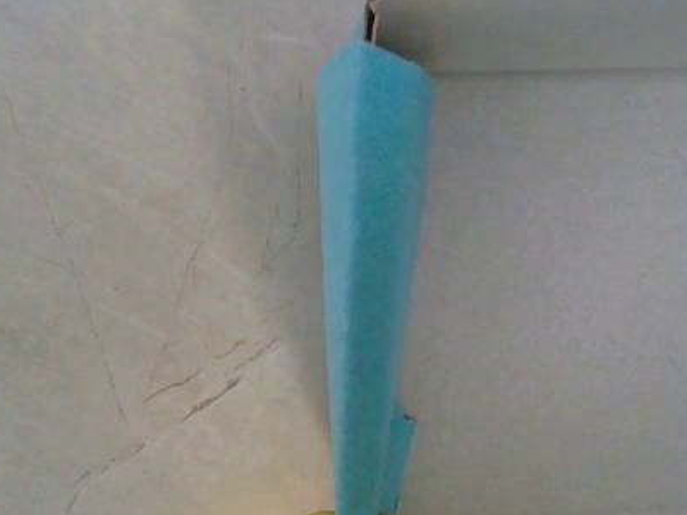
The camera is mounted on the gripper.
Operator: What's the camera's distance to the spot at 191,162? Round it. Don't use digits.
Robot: Nine centimetres.
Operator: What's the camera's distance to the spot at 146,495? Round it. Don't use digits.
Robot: Nine centimetres.
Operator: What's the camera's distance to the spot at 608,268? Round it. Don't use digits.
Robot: Nine centimetres.
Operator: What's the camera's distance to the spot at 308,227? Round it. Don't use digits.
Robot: Nine centimetres.
